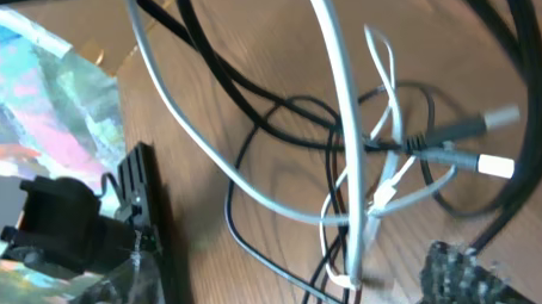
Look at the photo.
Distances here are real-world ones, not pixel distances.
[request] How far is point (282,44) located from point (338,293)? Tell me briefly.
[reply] Just about 12.5 inches.
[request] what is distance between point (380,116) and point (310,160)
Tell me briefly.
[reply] Around 3.1 inches.
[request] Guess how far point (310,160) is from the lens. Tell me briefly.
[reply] 15.1 inches, roughly.
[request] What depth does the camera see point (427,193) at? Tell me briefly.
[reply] Roughly 11.3 inches from the viewpoint.
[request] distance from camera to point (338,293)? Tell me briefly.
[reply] Somewhere near 12.0 inches.
